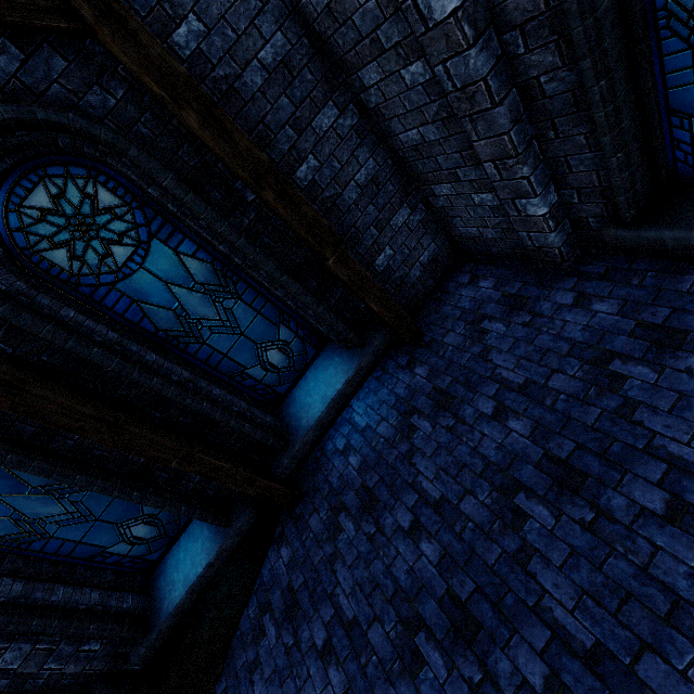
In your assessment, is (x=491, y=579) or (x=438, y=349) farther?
(x=438, y=349)

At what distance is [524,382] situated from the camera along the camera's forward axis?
12.0ft

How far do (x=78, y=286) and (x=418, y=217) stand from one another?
4.15 metres

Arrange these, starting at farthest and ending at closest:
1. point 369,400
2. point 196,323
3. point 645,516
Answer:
point 369,400
point 196,323
point 645,516

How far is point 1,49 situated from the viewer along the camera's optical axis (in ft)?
8.61

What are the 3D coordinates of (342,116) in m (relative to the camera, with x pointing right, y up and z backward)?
(-0.06, 2.62, -3.94)

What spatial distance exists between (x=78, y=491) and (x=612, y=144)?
646cm

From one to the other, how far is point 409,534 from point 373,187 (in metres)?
4.05

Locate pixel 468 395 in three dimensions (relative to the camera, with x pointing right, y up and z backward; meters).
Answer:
(1.41, -0.56, -4.01)

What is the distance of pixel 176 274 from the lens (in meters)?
4.00

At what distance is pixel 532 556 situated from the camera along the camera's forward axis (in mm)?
2824

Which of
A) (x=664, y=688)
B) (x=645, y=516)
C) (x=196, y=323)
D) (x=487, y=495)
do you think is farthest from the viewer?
(x=196, y=323)

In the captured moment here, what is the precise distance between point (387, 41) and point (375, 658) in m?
5.56

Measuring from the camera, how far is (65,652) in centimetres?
429

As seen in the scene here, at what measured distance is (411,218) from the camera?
15.7ft

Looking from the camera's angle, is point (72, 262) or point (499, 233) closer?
point (72, 262)

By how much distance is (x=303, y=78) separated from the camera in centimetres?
364

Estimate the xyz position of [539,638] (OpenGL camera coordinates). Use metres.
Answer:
(1.41, -2.13, -2.54)

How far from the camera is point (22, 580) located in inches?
156

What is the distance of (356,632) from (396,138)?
17.6 feet

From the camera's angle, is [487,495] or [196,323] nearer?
[487,495]

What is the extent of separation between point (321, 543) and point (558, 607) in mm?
2574

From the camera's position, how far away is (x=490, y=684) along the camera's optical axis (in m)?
2.58
